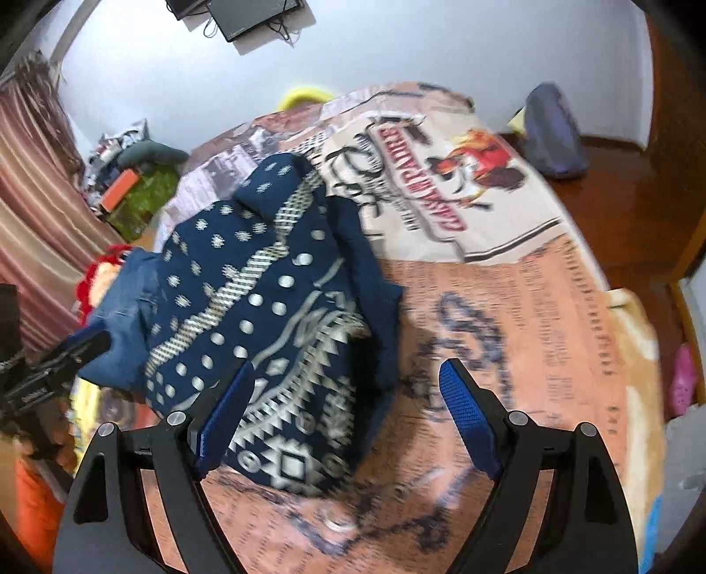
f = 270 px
the spot at column 482, row 300 distance to camera: 222 millimetres
the spot at column 276, row 87 vs the spot at column 526, row 410 nearer: The spot at column 526, row 410
depth order the spot at column 183, row 479 vs the spot at column 488, row 220 - farther: The spot at column 488, row 220
estimated depth of the spot at column 226, row 228: 197 millimetres
depth at the spot at column 362, row 240: 227 millimetres
distance from the spot at column 362, row 240 to the spot at column 526, row 410: 192 millimetres
